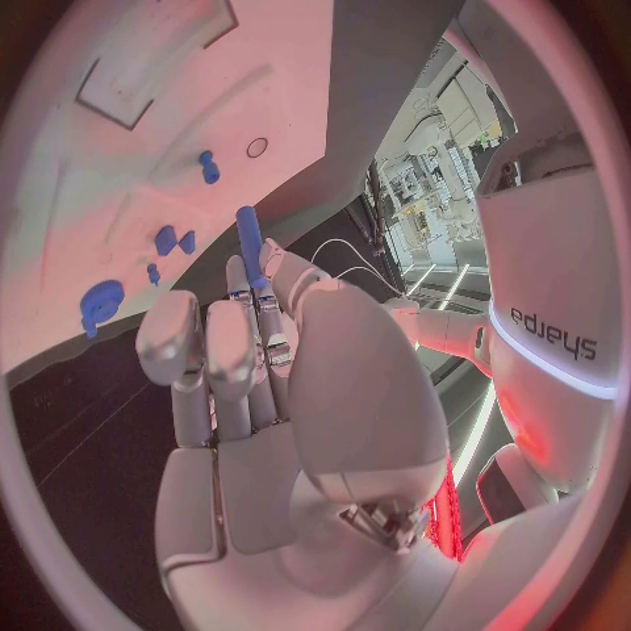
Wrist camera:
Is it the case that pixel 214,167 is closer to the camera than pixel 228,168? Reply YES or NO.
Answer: YES.
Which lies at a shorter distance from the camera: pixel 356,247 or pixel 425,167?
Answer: Pixel 356,247.
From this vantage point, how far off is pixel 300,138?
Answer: Approx. 16.7 cm.
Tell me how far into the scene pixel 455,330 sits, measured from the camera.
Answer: Approx. 34.4 cm.
